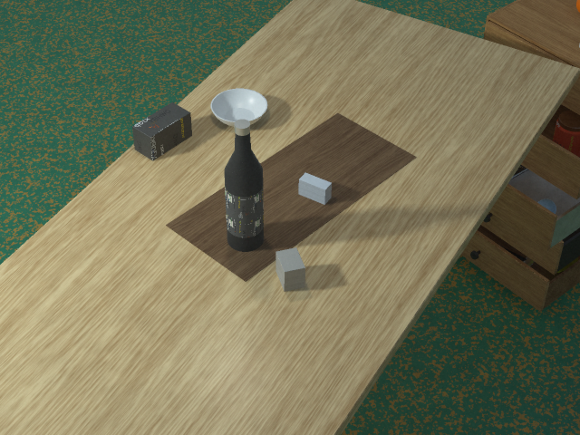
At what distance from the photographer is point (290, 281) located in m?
2.146

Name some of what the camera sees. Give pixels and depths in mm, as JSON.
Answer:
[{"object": "bottle", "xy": [244, 193], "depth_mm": 2134}, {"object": "block", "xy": [290, 269], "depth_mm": 2128}]

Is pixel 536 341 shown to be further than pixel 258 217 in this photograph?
Yes

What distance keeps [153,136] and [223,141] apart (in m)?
0.176

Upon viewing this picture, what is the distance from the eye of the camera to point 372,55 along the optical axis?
9.107 feet

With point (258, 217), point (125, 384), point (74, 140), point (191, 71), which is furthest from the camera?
point (191, 71)

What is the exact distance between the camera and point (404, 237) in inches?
89.68

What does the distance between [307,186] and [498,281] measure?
1087 mm

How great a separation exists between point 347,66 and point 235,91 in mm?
319

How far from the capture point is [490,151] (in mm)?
2491

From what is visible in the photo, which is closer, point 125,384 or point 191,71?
point 125,384

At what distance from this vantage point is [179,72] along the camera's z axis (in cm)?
403.0

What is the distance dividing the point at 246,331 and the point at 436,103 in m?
0.852

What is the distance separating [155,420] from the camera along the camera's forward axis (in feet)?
6.323

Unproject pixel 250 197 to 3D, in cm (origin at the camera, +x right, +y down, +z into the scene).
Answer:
(-7.7, -4.0, 214.4)

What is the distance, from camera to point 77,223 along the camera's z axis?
2.304 metres

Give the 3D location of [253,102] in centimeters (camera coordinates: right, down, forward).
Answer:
(-8.7, -27.3, 259.5)

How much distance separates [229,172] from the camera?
2122 mm
